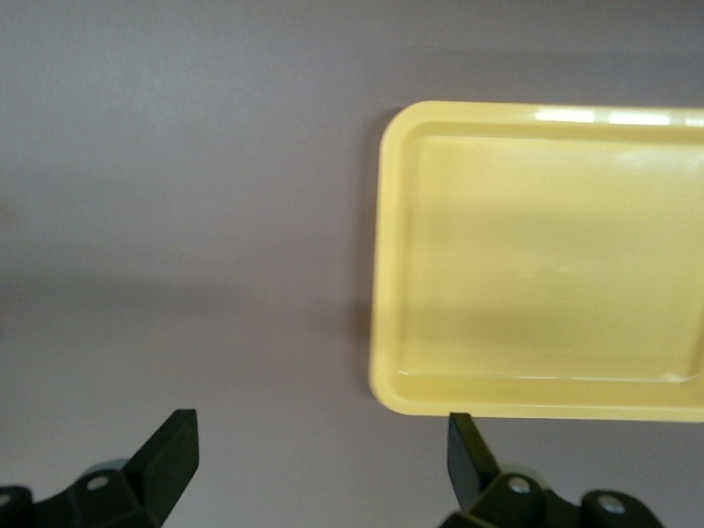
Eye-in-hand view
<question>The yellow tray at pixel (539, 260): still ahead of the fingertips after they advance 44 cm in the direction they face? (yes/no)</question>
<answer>No.</answer>
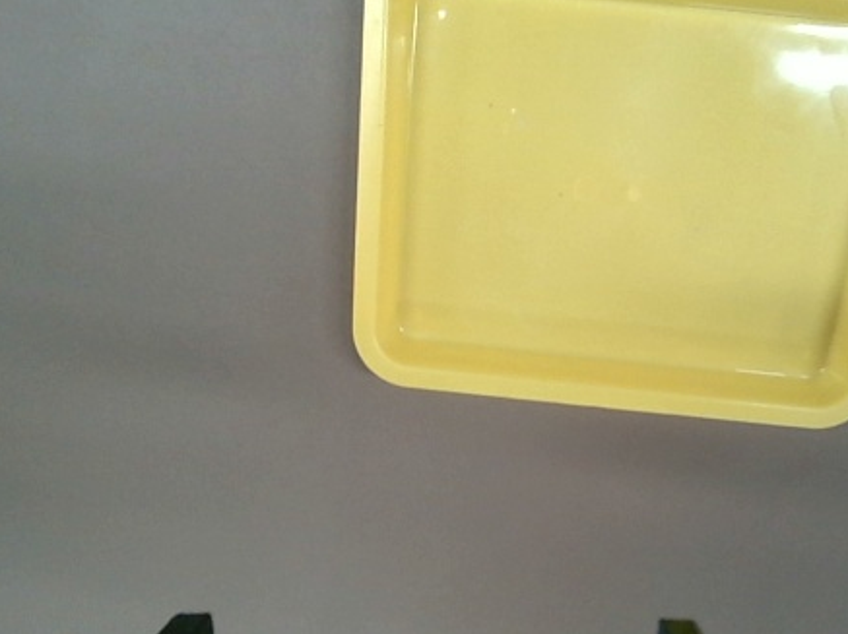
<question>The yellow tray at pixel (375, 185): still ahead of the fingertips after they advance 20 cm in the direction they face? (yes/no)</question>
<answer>Yes.</answer>
